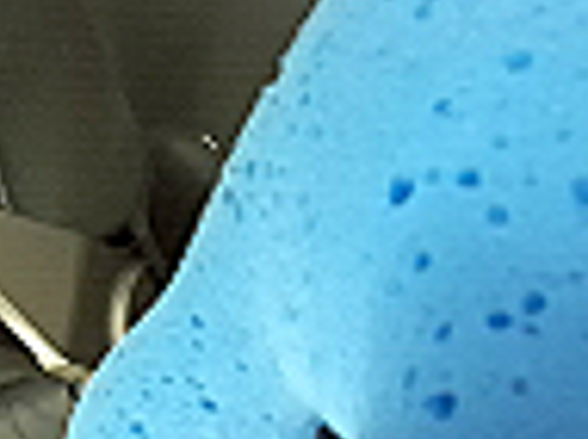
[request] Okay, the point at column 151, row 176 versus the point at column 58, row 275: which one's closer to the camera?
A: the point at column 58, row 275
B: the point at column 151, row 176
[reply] A: the point at column 58, row 275
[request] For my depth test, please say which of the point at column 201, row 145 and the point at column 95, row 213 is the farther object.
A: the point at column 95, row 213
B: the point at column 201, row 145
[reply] A: the point at column 95, row 213
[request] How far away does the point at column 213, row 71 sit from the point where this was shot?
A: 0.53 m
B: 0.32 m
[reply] B: 0.32 m
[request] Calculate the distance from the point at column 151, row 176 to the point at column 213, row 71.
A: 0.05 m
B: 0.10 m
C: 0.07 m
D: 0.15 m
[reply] C: 0.07 m
